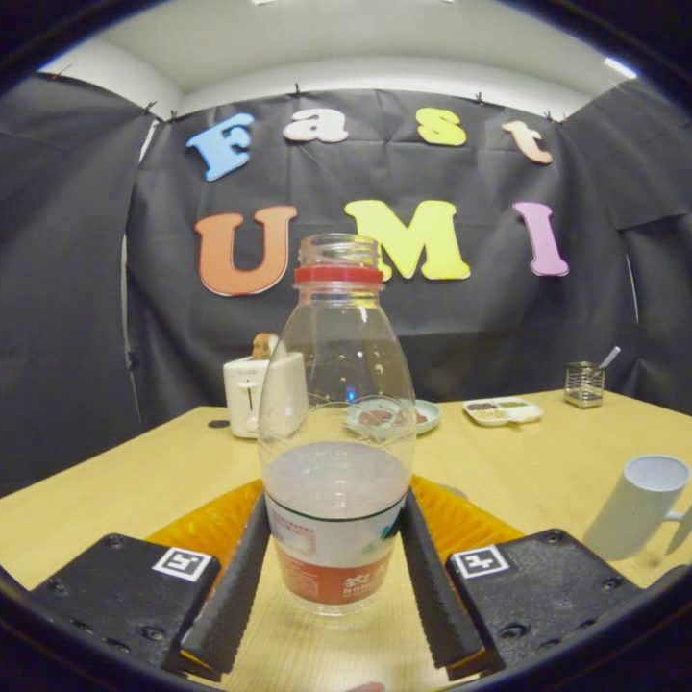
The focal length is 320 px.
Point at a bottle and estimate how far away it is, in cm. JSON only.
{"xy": [338, 416], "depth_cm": 9.9}
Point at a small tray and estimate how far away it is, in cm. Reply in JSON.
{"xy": [505, 409], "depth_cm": 60.4}
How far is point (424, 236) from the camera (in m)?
0.82
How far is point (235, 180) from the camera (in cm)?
85.6
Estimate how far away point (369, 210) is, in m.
0.83
